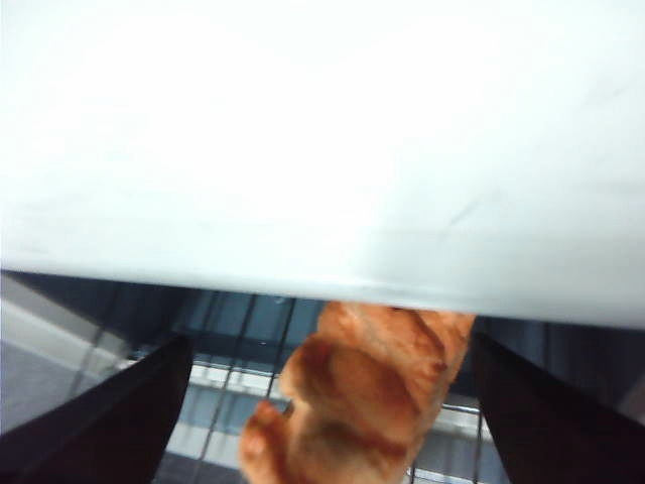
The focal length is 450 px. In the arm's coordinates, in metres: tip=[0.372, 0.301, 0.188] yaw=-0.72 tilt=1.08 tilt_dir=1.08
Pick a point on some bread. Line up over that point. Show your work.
Bread: at (366, 382)
Spot straight below the gripper: (334, 349)
Error right in the image ≈ -0.002 m
Error up in the image ≈ 0.004 m
Image right, in the arm's axes = (cos(yaw), sin(yaw)) = (cos(-0.72), sin(-0.72)) = (0.752, -0.659)
Image up, in the arm's axes = (-sin(yaw), cos(yaw)) = (0.659, 0.752)
Move = error right × image right + error up × image up = -0.002 × (0.752, -0.659) + 0.004 × (0.659, 0.752) = (0.001, 0.004) m
New position = tip + move = (0.372, 0.301) + (0.001, 0.004) = (0.373, 0.305) m
Distance to move = √(0.001² + 0.004²) = 0.004 m
Already lined up (within 0.02 m)? 0.004 < 0.02, so yes
